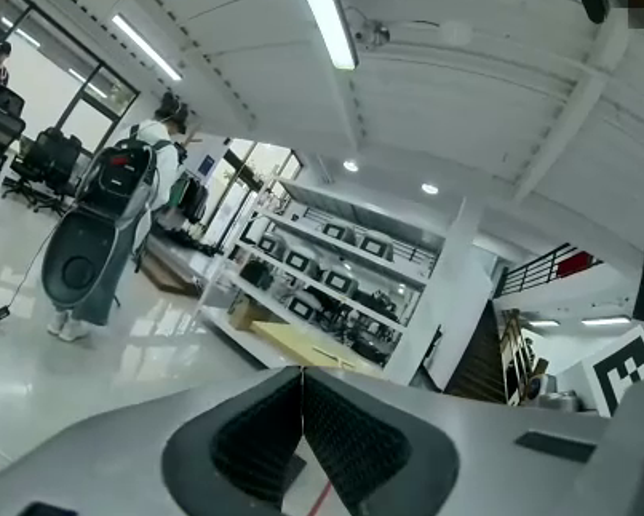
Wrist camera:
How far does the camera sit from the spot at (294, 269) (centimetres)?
Approximately 227.9 centimetres.

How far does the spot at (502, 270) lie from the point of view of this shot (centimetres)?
Approximately 644.2 centimetres.

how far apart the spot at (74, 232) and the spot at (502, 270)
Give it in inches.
Approximately 340.8 inches.

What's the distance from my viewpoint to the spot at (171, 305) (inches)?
Approximately 92.7 inches.

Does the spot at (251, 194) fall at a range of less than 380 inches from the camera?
Yes.

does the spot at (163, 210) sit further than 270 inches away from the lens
No.

